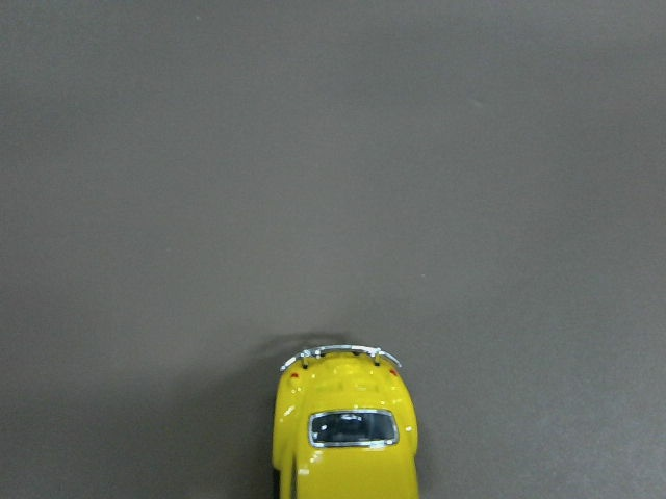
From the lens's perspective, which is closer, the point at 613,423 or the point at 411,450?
the point at 411,450

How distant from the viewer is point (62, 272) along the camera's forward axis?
0.173 meters

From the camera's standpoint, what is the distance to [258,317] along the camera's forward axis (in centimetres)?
17.7

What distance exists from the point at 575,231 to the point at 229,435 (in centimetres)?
15.7

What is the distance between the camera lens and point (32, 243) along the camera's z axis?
17.4 centimetres

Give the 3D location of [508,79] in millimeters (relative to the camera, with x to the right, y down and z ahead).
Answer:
(76, -73, 207)

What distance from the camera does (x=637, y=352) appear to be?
7.51 inches

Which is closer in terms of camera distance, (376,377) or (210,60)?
(376,377)

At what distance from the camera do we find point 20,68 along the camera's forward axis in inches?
7.31

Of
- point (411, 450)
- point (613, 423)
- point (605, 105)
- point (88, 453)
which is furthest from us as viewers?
point (605, 105)

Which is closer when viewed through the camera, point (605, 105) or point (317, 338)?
point (317, 338)

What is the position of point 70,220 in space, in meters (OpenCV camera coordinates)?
(-0.097, -0.010, 0.177)

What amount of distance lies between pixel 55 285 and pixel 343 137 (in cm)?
12.1

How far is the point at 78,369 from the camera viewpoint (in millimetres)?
167

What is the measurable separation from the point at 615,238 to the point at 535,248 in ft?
0.118

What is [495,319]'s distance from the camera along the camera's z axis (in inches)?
7.36

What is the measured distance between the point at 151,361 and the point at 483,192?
143 mm

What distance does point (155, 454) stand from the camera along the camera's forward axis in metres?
0.165

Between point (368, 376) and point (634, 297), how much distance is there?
121mm

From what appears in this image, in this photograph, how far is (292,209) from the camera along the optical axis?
0.186 meters

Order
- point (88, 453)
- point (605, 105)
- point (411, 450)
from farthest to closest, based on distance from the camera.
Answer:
point (605, 105) > point (88, 453) > point (411, 450)

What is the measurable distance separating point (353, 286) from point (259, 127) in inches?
2.88

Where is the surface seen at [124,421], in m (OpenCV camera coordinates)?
(-0.072, 0.060, 0.166)
